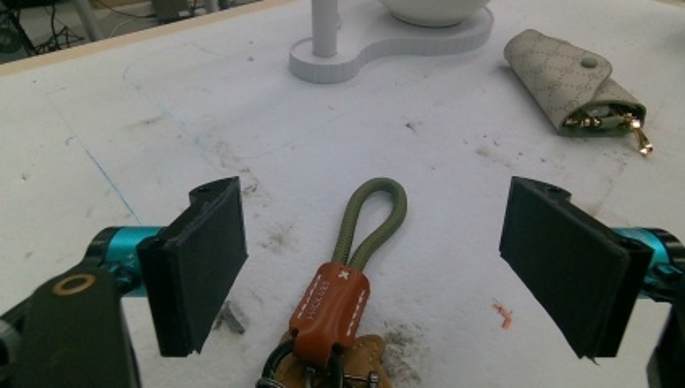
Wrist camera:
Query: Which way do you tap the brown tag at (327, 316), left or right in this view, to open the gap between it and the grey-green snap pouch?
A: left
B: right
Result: A
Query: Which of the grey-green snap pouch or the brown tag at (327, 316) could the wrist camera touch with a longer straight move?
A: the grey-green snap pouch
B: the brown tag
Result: A
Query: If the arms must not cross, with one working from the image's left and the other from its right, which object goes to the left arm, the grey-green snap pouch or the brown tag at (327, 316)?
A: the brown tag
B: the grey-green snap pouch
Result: A
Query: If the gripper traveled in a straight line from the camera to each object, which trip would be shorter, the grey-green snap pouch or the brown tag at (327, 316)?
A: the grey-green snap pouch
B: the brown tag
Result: B
